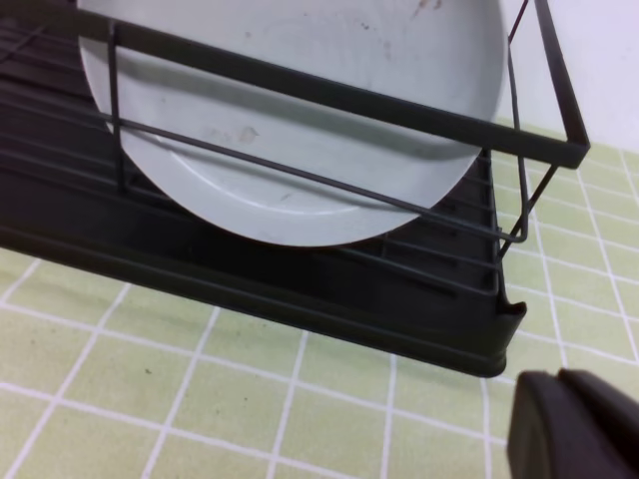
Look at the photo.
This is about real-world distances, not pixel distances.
How far would I have to move to get from the point at (244, 337) to the point at (355, 159) in a straight line? No need to be exact. 0.10 meters
Ranking the point at (634, 161) and the point at (456, 237) by distance from the camera, which comes out farther? the point at (634, 161)
Estimate depth: the point at (244, 337). No need to be exact. 0.28 meters
Say how far the point at (137, 54) is from the point at (634, 161). No need to be exact. 0.40 meters
